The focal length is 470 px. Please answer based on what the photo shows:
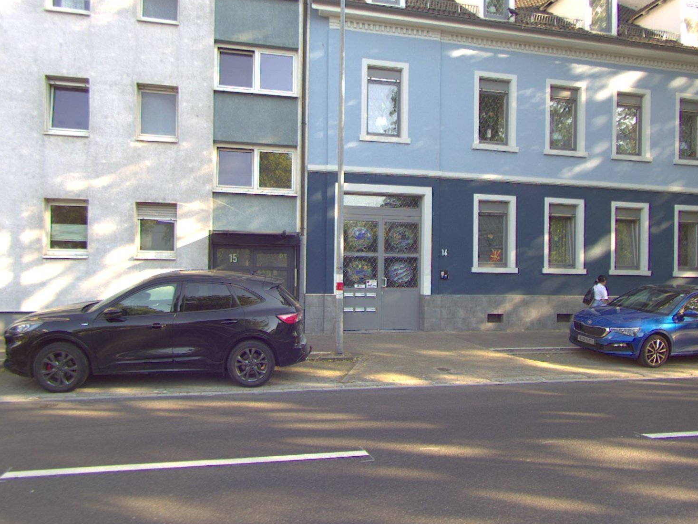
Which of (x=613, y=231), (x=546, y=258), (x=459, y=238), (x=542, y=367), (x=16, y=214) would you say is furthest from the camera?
(x=613, y=231)

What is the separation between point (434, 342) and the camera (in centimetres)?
1056

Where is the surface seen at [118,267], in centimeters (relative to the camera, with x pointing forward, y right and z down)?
(1092, -552, 12)

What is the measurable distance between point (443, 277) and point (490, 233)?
2055mm

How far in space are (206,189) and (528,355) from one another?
816 centimetres

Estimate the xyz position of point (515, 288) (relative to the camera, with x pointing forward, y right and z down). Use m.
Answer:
(13.71, 4.74, 0.72)

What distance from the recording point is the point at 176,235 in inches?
443

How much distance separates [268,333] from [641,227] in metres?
12.9

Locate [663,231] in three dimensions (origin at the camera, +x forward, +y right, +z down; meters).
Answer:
(15.04, 9.64, -0.91)

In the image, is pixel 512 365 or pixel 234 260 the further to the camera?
pixel 234 260

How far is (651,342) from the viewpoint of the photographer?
949 centimetres

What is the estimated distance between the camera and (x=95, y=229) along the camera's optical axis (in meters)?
10.8

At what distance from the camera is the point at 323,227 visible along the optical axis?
12.3 metres

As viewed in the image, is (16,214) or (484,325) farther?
(484,325)

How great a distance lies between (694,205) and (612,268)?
3597mm

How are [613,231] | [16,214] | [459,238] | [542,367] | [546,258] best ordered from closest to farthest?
[542,367] → [16,214] → [459,238] → [546,258] → [613,231]

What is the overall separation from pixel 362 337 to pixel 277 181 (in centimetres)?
620

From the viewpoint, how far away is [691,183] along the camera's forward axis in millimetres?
15378

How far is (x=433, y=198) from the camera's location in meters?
13.0

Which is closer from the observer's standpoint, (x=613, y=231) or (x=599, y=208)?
(x=599, y=208)

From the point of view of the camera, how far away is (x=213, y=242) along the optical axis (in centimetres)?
1172

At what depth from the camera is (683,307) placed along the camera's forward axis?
960 centimetres

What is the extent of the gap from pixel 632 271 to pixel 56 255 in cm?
1600
